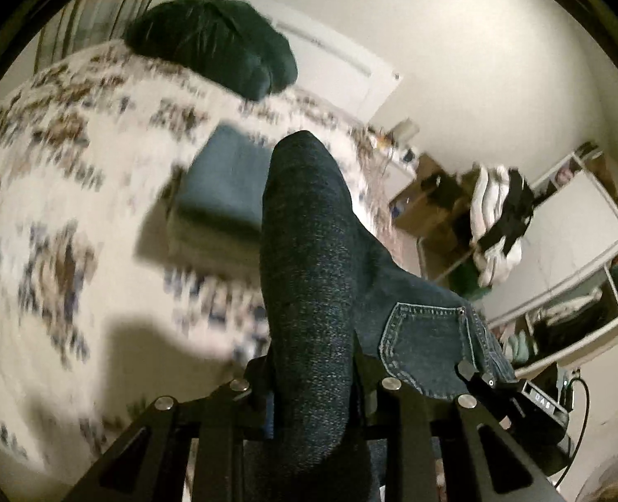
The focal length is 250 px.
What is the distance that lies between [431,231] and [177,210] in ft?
6.81

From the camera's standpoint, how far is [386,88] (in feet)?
4.67

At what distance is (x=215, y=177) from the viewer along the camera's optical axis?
0.34 meters

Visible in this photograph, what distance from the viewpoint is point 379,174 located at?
1.17 m

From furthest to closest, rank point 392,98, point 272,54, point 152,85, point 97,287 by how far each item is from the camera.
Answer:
point 392,98, point 272,54, point 152,85, point 97,287

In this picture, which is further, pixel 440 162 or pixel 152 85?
pixel 440 162

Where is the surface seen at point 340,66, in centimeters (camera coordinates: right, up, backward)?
(19.5, 119.4, -131.0)

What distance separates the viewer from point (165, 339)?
339 mm

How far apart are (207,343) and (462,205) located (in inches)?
77.40

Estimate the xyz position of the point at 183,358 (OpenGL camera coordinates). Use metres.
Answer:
(-0.200, -0.166, -0.339)

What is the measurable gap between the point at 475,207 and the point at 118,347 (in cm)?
198.1

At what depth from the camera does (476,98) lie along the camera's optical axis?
1.38m

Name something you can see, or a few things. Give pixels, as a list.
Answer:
- bedspread (84, 163)

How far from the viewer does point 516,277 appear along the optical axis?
1.96 m

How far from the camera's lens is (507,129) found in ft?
4.94

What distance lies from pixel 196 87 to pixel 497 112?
7.014 ft

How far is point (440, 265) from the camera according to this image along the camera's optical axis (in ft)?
7.00

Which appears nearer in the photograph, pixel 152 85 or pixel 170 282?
pixel 170 282
